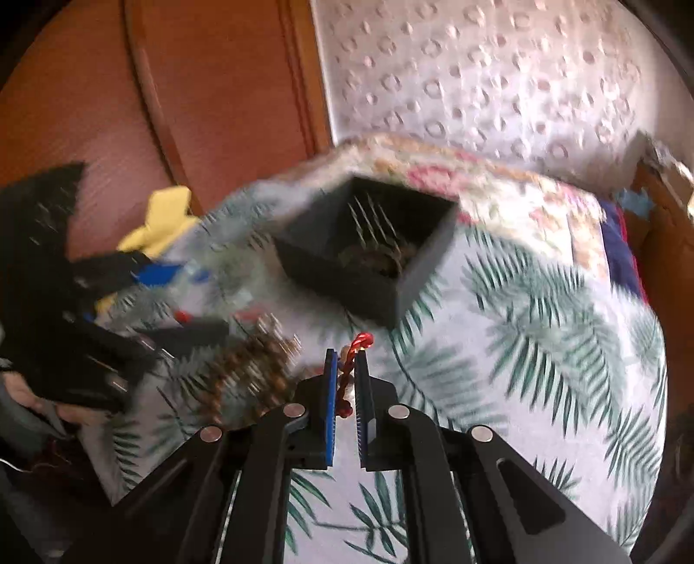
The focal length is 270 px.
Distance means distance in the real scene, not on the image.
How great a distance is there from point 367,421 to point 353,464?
103 mm

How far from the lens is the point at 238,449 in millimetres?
65

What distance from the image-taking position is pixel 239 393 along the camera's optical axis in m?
0.19

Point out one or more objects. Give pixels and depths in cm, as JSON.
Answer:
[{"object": "wooden panel", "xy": [216, 87], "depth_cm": 67.0}]

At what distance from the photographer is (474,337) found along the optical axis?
0.20 m

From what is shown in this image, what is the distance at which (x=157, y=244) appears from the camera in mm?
542

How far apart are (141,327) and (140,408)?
109mm

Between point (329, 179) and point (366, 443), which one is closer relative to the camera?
point (366, 443)

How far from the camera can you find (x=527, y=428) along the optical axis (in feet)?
0.46

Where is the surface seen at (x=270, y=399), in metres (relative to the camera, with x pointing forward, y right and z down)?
(0.179, -0.055, 0.078)

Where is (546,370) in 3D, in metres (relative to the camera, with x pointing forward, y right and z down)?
(0.163, 0.160, 0.062)

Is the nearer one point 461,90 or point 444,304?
point 444,304

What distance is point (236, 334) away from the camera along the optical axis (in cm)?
23.0

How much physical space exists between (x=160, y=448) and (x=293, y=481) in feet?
0.41

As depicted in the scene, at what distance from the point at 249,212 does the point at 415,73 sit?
1839 mm

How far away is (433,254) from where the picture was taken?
203mm

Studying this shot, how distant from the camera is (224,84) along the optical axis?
0.69 metres

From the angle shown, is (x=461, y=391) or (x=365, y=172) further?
(x=365, y=172)
